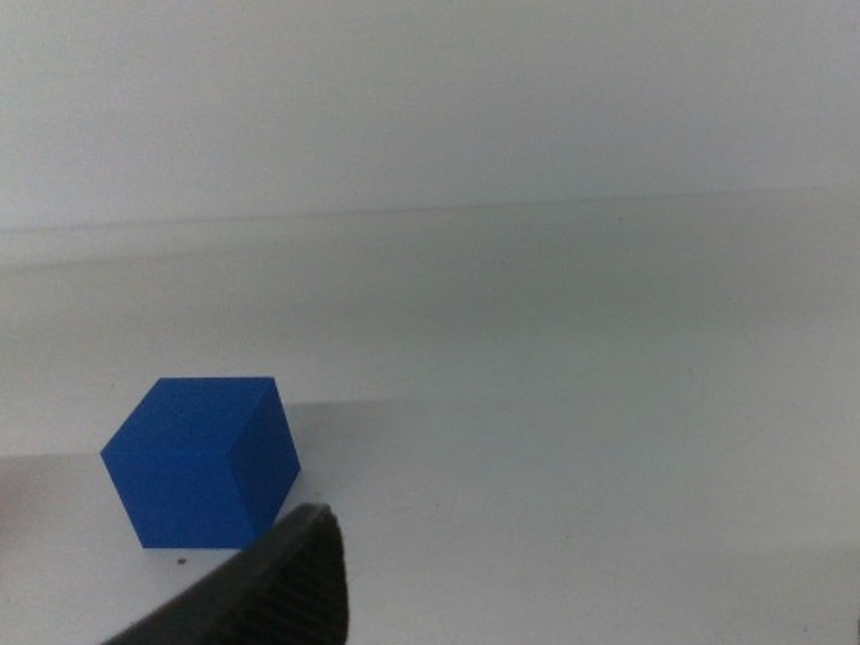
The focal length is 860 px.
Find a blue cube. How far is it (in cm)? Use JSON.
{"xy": [200, 454], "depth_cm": 31.5}
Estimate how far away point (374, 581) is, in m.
0.32
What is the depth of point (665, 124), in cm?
60.0
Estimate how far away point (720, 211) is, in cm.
60.1
